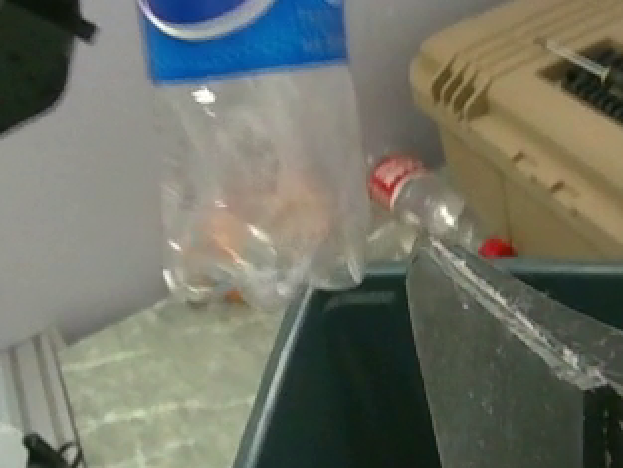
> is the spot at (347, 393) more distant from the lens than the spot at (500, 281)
Yep
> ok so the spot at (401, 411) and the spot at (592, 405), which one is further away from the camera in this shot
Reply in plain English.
The spot at (401, 411), by depth.
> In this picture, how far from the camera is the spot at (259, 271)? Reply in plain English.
About 9.5 inches from the camera.
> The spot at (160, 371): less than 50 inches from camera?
Yep
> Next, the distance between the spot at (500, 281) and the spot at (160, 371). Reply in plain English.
approx 31.8 inches
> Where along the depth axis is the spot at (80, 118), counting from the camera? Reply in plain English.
Looks like 33.1 inches.
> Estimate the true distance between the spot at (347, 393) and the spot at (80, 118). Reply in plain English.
Estimated: 19.0 inches.
